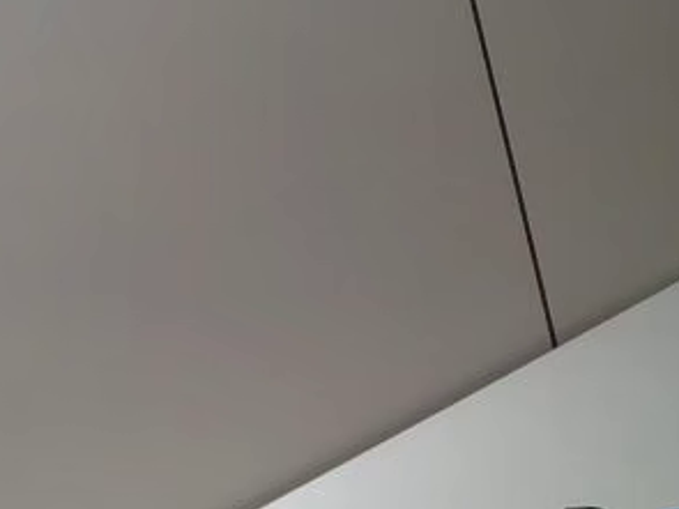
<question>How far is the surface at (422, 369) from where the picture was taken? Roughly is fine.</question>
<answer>24 inches</answer>
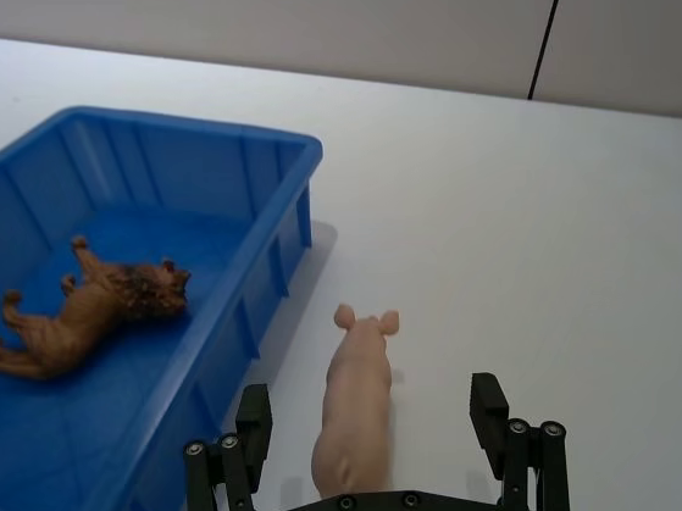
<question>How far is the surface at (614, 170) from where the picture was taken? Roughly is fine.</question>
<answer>16 inches</answer>
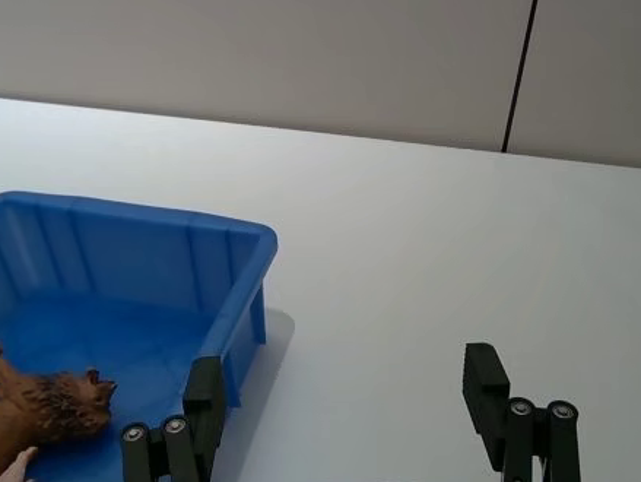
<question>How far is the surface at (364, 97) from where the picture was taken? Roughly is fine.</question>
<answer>21 inches</answer>
